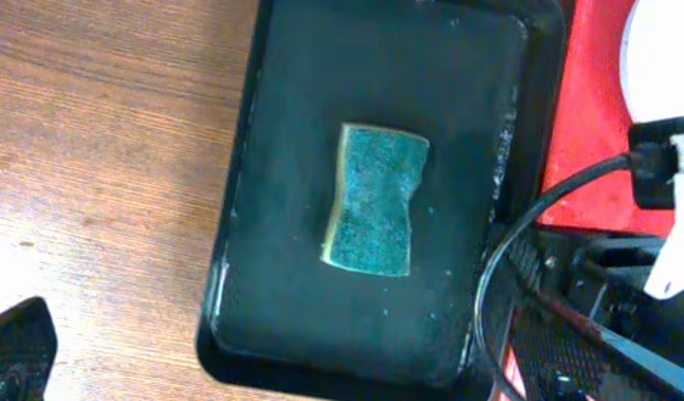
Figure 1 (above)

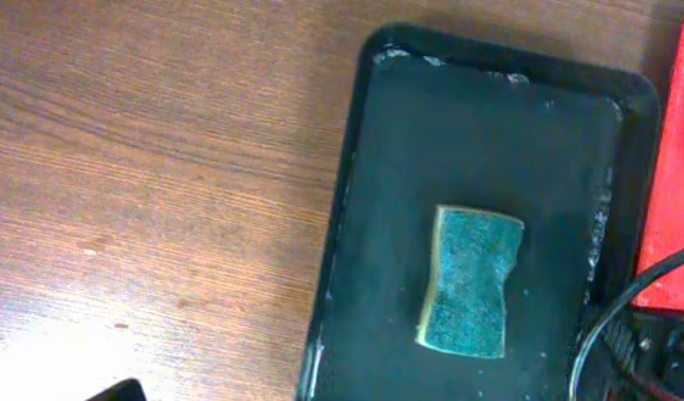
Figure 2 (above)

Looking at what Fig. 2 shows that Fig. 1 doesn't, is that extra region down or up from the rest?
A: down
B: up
B
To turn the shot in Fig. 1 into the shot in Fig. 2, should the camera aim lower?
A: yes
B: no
B
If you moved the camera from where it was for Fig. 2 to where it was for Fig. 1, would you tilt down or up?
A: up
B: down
B
